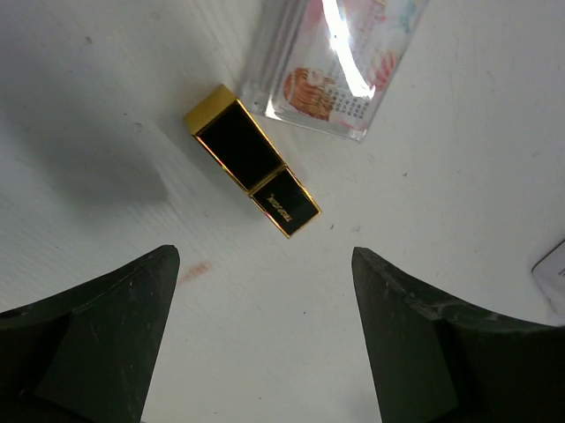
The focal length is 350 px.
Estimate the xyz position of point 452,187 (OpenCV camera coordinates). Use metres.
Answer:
(0.122, -0.019, 0.238)

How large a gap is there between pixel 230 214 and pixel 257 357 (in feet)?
0.436

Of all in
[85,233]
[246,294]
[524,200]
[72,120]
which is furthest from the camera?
[524,200]

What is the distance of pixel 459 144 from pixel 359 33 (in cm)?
11.6

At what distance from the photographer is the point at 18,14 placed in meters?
0.112

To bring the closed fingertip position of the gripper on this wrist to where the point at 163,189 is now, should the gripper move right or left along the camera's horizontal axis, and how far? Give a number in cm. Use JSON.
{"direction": "left", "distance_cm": 4.7}

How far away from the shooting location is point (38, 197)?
0.144 meters

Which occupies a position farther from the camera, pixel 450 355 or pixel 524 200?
pixel 524 200

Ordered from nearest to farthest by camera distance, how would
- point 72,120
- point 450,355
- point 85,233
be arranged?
point 450,355, point 72,120, point 85,233

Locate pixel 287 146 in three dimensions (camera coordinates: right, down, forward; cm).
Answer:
(0.6, -3.4, 17.4)

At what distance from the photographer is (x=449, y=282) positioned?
30.6 cm

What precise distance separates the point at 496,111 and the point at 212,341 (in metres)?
0.235

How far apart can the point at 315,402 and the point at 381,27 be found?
0.323 metres

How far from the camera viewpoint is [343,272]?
24.4cm

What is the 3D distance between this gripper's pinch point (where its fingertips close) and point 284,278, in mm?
80

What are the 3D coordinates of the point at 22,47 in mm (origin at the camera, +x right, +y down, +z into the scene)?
(-86, -57, 117)

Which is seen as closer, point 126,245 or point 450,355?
point 450,355

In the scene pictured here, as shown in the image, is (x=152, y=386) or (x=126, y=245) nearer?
(x=126, y=245)

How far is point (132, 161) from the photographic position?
0.150 m

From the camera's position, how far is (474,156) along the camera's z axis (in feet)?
0.751

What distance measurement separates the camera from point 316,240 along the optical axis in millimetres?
217

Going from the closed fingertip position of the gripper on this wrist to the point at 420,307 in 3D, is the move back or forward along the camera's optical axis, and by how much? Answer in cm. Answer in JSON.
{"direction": "back", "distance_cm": 6.8}

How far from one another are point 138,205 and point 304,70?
0.096 meters

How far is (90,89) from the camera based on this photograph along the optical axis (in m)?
0.130

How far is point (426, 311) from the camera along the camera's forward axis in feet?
0.257

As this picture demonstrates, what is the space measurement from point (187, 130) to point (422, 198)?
161 mm

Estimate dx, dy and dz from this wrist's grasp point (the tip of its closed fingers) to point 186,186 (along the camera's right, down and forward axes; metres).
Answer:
(-0.037, -0.030, 0.016)
